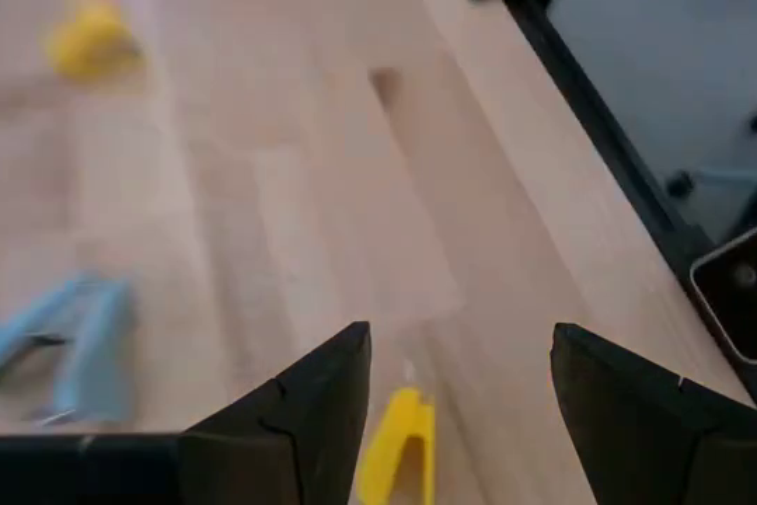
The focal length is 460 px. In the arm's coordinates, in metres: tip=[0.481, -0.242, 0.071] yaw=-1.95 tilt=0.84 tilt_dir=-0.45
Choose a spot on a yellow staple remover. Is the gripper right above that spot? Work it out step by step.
Yellow staple remover: pixel (394, 449)
Where the gripper would land: (429, 394)
Error right in the image ≈ -0.013 m
Error up in the image ≈ -0.020 m
Image right, in the arm's axes = (cos(yaw), sin(yaw)) = (cos(-1.95), sin(-1.95)) = (-0.370, -0.929)
Image up, in the arm's axes = (-sin(yaw), cos(yaw)) = (0.929, -0.370)
Move = error right * image right + error up * image up = -0.013 * (-0.370, -0.929) + (-0.020) * (0.929, -0.370) = (-0.014, 0.019) m
Target = tip + move = (0.481, -0.242) + (-0.014, 0.019) = (0.467, -0.223) m
Distance to move = sqrt((-0.014)^2 + 0.019^2) = 0.024 m
Lined up (within 0.02 m)? 0.024 >= 0.02, so no
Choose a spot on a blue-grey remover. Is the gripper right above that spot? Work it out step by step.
Blue-grey remover: pixel (100, 357)
Where the gripper would land: (429, 394)
Error right in the image ≈ -0.113 m
Error up in the image ≈ 0.007 m
Image right, in the arm's axes = (cos(yaw), sin(yaw)) = (cos(-1.95), sin(-1.95)) = (-0.370, -0.929)
Image up, in the arm's axes = (-sin(yaw), cos(yaw)) = (0.929, -0.370)
Move = error right * image right + error up * image up = -0.113 * (-0.370, -0.929) + 0.007 * (0.929, -0.370) = (0.048, 0.102) m
Target = tip + move = (0.481, -0.242) + (0.048, 0.102) = (0.529, -0.140) m
Distance to move = sqrt(0.048^2 + 0.102^2) = 0.113 m
Lined up (within 0.02 m)? 0.113 >= 0.02, so no
